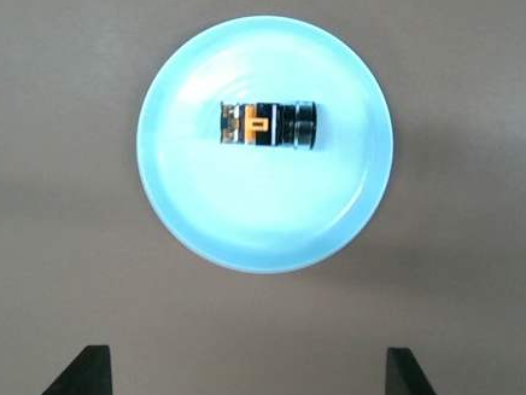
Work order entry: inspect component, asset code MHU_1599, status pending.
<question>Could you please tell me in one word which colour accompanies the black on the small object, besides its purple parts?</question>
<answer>Orange</answer>
<question>In the end effector frame, what up/down move lines me up with the plate at 251,228? Roughly is fine. Reply in plain English.</question>
<answer>Viewed through the wrist-mounted camera, the plate at 251,228 is displaced vertically from the gripper's boresight by 2 cm up.</answer>
<question>Could you estimate how far the plate at 251,228 is from the camera? Roughly is fine. Reply in plain English.</question>
<answer>The camera is separated from the plate at 251,228 by 36 cm.</answer>
<question>In gripper-forward terms, how far away is the spot at 268,126 from the tips? Roughly is fine. Reply in plain English.</question>
<answer>Ignoring sideways offset, the spot at 268,126 is ahead of the fingertips along the tool axis by 16 cm.</answer>
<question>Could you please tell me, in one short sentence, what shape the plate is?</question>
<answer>The plate is round.</answer>
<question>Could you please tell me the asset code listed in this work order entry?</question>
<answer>MHU_1599</answer>
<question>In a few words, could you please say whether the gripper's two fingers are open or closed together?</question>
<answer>Open, spread apart</answer>
